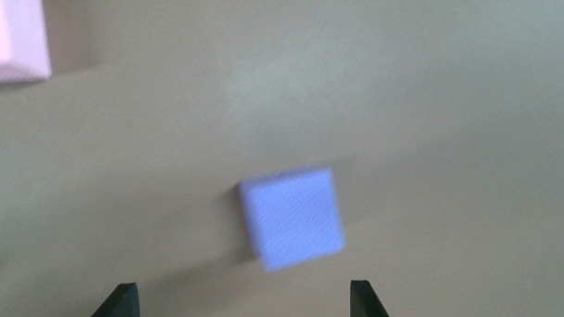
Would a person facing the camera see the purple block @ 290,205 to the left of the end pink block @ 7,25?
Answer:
Yes
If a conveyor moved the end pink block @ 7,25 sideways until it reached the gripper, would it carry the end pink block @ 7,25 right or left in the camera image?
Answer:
Right
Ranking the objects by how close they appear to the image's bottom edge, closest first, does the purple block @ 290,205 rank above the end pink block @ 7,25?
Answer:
Yes
